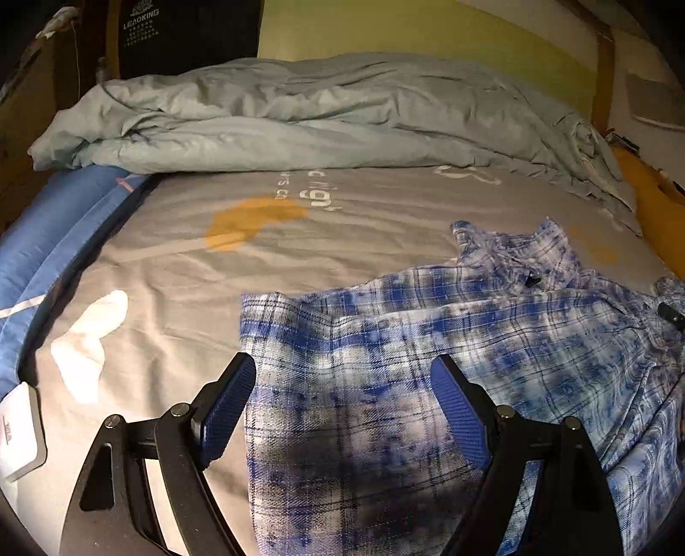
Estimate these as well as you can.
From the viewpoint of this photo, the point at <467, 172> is 47.8 cm away.
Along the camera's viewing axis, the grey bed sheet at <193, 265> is 24.8 cm out.
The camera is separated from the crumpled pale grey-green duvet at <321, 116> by 41.8 cm.
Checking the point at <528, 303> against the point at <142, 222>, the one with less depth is the point at <528, 303>.
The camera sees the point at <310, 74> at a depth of 50.9 cm.
